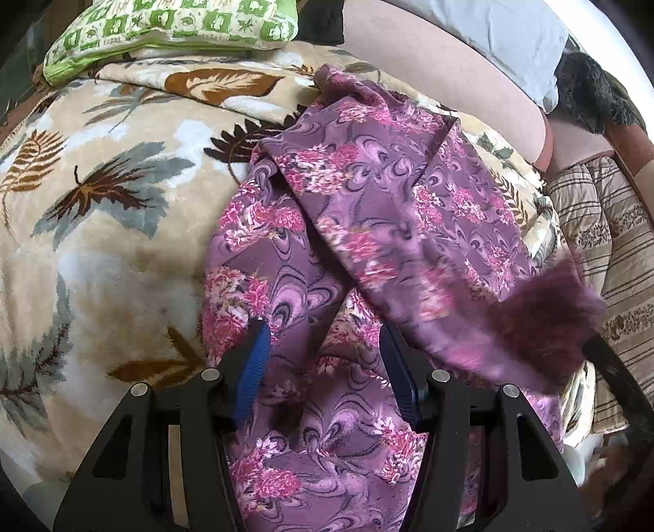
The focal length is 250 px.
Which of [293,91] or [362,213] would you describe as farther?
[293,91]

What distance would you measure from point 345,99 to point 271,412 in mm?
250

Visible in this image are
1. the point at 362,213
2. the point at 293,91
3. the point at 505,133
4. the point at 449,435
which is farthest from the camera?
the point at 505,133

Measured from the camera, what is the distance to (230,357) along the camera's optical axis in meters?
0.090

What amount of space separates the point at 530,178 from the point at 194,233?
0.761 metres

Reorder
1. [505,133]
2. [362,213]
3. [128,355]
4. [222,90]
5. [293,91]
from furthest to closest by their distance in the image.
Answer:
[505,133] → [293,91] → [222,90] → [362,213] → [128,355]

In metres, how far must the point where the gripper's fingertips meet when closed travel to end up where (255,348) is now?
0.043

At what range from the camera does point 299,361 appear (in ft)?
0.449

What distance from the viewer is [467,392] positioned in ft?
0.214

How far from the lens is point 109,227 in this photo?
128 millimetres

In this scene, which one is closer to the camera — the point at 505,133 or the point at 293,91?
the point at 293,91

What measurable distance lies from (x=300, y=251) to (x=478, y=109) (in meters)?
0.571

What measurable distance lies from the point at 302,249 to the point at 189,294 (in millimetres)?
78

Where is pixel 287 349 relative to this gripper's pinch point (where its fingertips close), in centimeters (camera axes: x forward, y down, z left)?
(0.6, 1.1, 2.0)

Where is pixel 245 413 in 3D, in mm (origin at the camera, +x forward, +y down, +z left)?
(75, 50, 27)

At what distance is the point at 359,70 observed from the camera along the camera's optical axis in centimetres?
37.1

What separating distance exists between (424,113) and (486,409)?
45.0cm

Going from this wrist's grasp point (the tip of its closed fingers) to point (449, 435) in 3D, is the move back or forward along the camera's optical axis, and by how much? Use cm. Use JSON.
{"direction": "back", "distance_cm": 8.1}

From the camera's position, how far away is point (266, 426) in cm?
11.8

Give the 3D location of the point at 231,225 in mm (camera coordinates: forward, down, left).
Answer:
(144, -26, 56)

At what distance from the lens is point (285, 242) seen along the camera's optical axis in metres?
0.144

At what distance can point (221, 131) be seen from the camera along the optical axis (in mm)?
218

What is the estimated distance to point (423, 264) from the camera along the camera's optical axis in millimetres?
154

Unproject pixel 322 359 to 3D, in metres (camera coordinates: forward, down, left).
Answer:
(0.130, 0.049, 0.001)

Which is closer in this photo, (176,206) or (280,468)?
(280,468)

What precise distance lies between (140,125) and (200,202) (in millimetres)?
151

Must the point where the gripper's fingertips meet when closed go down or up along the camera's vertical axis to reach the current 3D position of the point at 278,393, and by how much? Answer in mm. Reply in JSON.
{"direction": "down", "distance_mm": 33}
